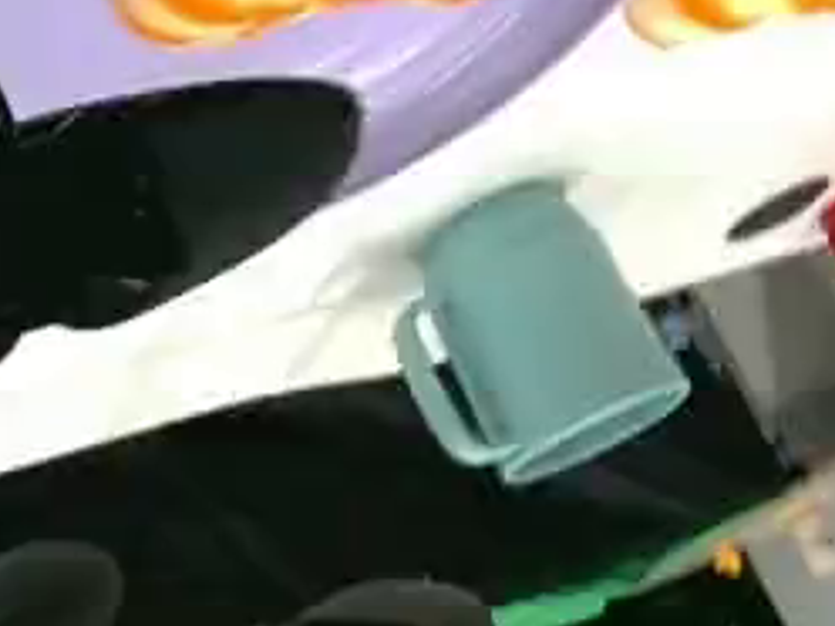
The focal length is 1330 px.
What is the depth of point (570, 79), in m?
0.427
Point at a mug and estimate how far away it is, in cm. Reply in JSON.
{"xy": [547, 338], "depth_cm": 47.9}
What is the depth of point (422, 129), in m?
0.359
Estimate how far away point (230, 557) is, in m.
0.931
